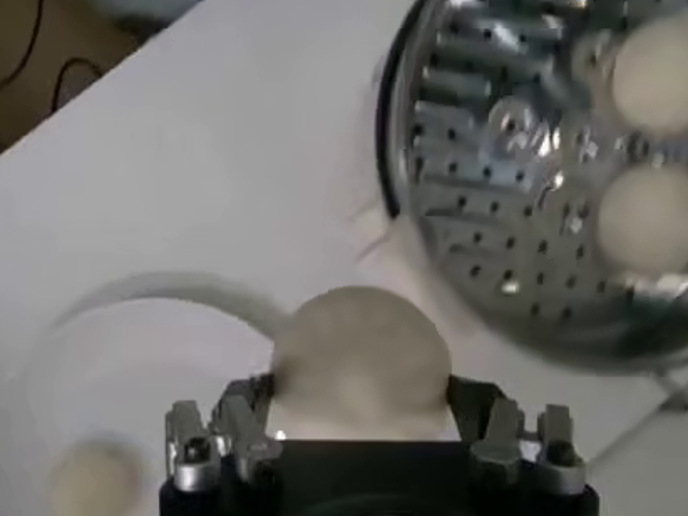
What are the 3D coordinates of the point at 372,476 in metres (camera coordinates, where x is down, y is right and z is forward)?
(0.059, 0.008, 0.149)

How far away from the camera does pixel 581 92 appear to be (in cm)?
38.4

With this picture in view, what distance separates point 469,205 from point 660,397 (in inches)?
14.17

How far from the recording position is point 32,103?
1.129 metres

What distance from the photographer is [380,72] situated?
0.518 m

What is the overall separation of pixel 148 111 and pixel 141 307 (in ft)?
0.572

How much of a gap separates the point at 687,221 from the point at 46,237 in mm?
506

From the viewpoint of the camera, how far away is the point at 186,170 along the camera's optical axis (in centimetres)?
50.1

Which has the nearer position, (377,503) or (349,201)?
(377,503)

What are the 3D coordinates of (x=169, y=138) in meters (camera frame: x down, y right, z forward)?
(-0.108, -0.157, 0.497)

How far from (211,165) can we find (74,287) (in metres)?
0.166

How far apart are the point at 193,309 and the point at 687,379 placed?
50.7 centimetres

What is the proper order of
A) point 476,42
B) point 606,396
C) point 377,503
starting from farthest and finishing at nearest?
point 606,396, point 476,42, point 377,503

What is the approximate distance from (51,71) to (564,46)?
3.589ft

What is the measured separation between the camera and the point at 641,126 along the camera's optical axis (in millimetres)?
388

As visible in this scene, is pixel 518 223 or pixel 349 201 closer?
pixel 518 223

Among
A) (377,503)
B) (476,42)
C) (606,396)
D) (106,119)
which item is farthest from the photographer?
(606,396)

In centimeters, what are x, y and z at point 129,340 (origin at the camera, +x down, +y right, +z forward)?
(7.4, -19.1, 49.0)

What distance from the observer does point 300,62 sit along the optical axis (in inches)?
20.00

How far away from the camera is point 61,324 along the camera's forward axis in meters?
0.495

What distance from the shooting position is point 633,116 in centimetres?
38.3

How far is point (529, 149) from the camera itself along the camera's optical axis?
0.385m
